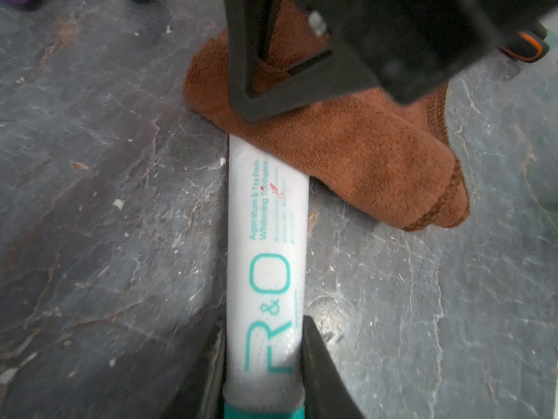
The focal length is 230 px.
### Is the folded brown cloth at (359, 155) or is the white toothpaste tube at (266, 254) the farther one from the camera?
the folded brown cloth

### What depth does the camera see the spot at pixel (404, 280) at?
roughly 134mm

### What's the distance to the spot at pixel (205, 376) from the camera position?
roughly 67mm

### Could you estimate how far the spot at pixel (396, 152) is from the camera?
roughly 112mm

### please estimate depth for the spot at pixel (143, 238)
roughly 98mm

